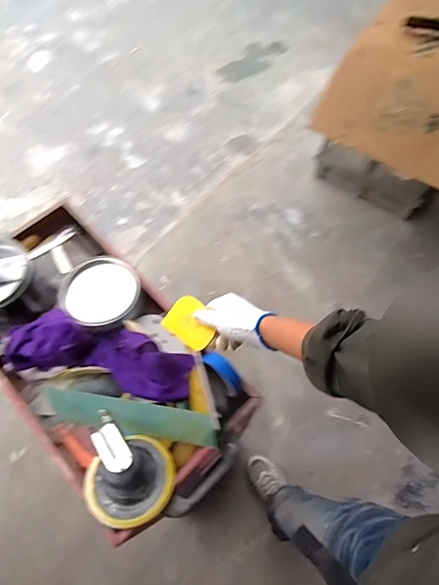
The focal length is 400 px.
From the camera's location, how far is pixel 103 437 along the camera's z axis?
0.686 m

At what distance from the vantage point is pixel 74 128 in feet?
6.859

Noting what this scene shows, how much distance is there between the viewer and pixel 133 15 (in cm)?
214.5

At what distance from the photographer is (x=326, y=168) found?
5.770ft

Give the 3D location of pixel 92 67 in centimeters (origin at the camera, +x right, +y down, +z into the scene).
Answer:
(-65.9, -117.4, 206.4)

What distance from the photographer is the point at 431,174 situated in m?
1.314

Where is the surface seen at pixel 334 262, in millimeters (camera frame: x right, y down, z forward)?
(474, -125, 1635)

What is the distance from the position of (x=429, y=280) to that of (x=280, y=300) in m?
0.709

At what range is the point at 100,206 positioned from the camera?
179.1cm

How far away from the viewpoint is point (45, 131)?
214.7cm

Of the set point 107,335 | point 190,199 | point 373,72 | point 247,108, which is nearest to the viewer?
point 107,335

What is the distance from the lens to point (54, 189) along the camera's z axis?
1839 mm

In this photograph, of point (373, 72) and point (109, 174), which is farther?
point (109, 174)

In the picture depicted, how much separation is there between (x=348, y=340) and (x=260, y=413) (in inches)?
39.42

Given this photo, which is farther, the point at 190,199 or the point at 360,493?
the point at 190,199

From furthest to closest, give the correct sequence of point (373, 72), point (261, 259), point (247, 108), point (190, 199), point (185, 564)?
point (247, 108) > point (190, 199) > point (261, 259) > point (373, 72) > point (185, 564)

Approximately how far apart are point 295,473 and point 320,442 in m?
0.134

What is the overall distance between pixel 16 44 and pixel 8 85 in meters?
0.220

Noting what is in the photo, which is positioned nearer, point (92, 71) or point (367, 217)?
point (367, 217)

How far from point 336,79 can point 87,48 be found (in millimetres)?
1538

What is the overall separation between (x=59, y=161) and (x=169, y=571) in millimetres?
1797

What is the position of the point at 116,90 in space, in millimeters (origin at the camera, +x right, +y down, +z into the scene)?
(-531, -1037, 2037)

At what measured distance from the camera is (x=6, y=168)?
188.0cm
